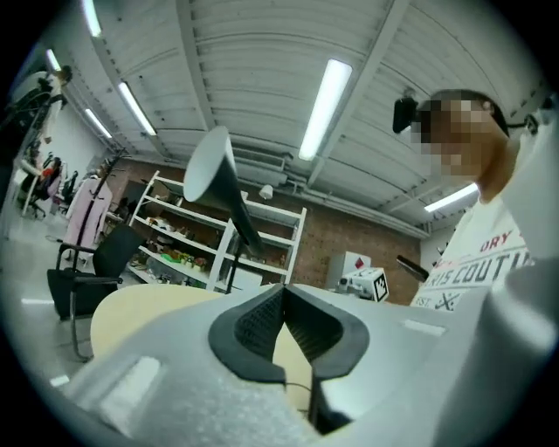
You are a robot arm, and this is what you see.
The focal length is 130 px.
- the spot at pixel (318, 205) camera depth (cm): 272.9
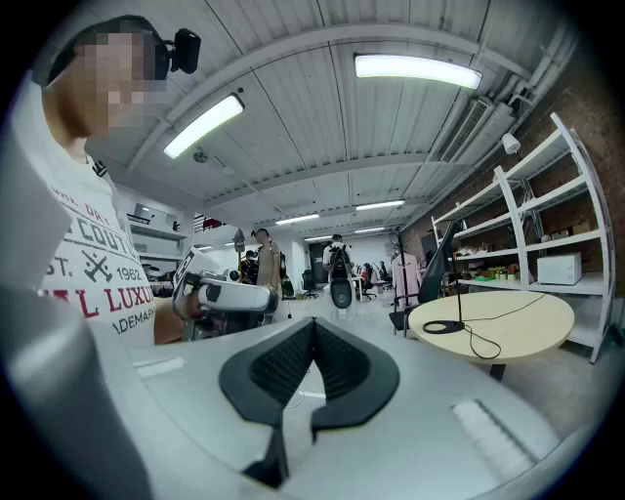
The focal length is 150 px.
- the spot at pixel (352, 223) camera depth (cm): 530.7
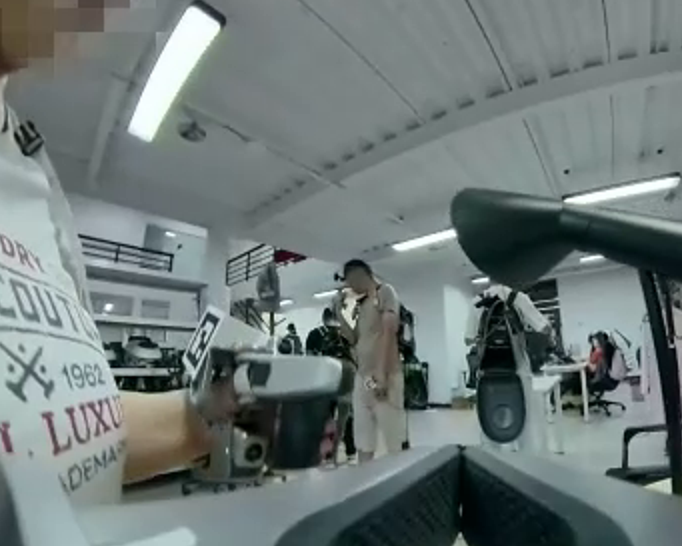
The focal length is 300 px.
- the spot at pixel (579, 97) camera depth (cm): 143.3
